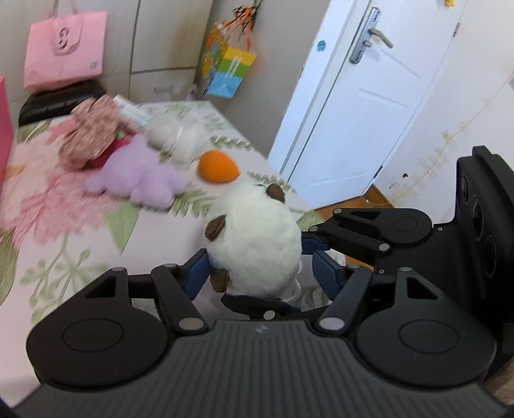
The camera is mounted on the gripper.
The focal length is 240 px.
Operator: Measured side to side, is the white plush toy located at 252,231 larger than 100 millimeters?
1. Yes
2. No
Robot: 2.
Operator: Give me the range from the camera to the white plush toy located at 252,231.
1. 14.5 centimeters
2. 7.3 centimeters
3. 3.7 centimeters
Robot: 1.
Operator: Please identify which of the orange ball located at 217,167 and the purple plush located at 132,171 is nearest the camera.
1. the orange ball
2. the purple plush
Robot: 2.
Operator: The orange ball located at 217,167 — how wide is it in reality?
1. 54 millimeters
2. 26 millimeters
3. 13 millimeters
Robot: 1.
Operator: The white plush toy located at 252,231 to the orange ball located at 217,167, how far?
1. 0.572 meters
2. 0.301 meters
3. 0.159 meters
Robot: 3.
